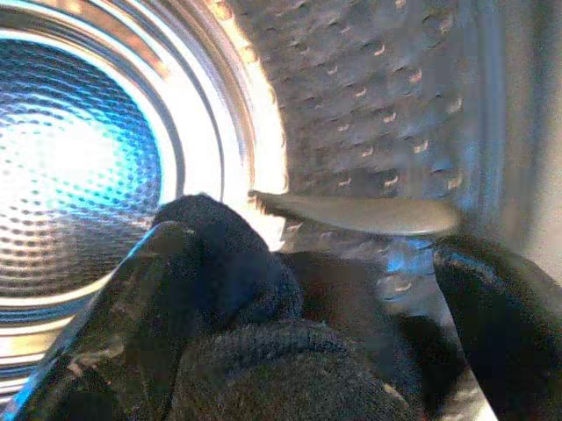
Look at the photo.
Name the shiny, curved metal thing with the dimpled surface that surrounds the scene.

A washer or dryer drum

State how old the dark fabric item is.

Can't tell from the photo

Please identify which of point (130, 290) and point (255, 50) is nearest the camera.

Point (130, 290).

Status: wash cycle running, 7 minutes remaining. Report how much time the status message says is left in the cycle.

The status message says 7 minutes are left.

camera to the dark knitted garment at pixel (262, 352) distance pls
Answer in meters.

0.076 metres.

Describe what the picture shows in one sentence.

Dark fabric, some of it knitted, lies inside a shiny metal washing machine or dryer drum, with black gripper fingers at the lower edges of the view.

